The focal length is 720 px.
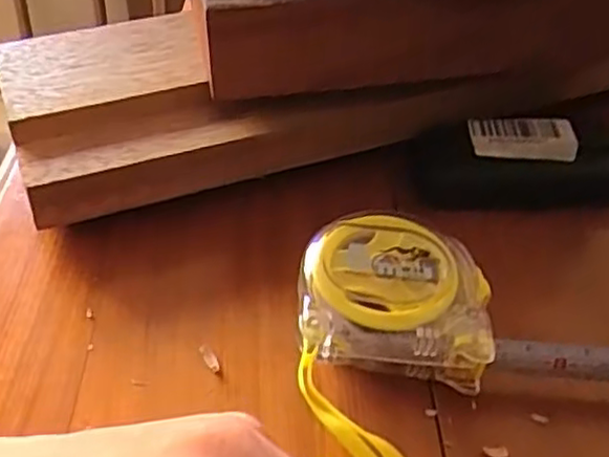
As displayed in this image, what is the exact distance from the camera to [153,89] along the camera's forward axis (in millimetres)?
356

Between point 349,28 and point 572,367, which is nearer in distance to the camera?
point 572,367

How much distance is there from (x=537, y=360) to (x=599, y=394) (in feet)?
0.089

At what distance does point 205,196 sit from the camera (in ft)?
1.138

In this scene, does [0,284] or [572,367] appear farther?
[0,284]

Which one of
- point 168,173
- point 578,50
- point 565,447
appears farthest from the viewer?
point 578,50

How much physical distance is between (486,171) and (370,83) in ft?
0.229

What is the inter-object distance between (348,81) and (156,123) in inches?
3.72

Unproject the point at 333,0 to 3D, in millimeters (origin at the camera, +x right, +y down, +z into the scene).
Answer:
(13, -103, 327)

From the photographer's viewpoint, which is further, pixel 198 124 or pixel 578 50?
pixel 578 50

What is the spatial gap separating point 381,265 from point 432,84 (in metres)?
0.120

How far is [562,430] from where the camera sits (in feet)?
0.858

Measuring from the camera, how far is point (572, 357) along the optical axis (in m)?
0.261

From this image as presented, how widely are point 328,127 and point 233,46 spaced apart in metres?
0.063

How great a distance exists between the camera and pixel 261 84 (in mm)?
342

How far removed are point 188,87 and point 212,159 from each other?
43 mm

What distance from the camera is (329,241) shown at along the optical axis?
0.937 ft

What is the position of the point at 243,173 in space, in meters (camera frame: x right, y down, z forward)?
(-0.030, -0.027, 0.351)

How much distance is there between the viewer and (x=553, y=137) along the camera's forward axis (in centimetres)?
35.2

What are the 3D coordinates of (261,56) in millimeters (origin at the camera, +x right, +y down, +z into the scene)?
(-20, -80, 334)

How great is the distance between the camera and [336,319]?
26.5 cm

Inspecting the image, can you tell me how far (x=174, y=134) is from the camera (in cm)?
33.8

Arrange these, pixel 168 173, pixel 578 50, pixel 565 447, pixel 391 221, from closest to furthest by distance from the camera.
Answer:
pixel 565 447
pixel 391 221
pixel 168 173
pixel 578 50
